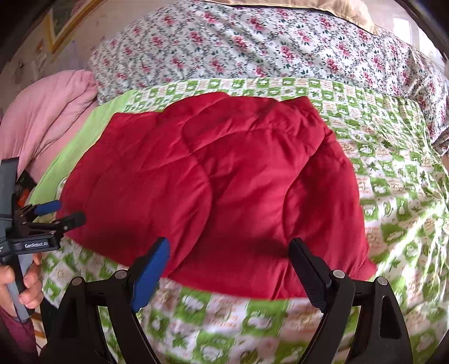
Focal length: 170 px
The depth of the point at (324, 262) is 75 mm.
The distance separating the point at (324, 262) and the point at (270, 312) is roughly 101 mm.
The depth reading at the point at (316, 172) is 153 mm.
